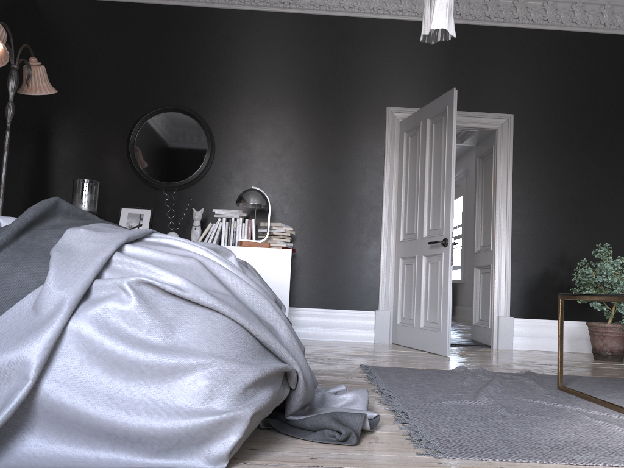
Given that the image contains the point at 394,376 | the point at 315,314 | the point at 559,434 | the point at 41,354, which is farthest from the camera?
the point at 315,314

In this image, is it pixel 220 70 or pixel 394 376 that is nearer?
pixel 394 376

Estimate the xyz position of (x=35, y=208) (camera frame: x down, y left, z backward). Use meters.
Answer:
(-0.13, 0.99, -1.94)

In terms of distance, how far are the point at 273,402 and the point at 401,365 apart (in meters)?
2.25

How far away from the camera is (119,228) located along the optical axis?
2.18 m

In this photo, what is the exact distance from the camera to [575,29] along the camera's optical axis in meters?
5.98

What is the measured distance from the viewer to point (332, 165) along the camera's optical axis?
19.0 feet

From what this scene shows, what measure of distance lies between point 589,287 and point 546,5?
3.10m

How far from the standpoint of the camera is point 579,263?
5.36m

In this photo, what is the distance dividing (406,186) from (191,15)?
298 cm

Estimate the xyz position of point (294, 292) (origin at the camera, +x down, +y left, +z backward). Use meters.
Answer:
(0.50, 0.18, -5.65)

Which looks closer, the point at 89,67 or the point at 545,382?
the point at 545,382

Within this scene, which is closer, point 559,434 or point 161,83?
point 559,434

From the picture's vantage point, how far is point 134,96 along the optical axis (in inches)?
227

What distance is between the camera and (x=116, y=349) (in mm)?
1517

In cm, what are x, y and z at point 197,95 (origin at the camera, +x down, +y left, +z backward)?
(-160, 123, -579)

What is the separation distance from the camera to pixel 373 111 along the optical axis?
230 inches

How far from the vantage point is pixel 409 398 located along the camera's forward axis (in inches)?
104

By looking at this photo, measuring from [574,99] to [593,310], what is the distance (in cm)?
231

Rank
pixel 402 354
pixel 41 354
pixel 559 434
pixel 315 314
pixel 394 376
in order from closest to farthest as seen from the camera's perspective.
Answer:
pixel 41 354, pixel 559 434, pixel 394 376, pixel 402 354, pixel 315 314

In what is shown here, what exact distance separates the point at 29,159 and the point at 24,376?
195 inches

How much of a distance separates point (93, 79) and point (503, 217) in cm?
462

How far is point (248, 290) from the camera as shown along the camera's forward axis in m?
1.94
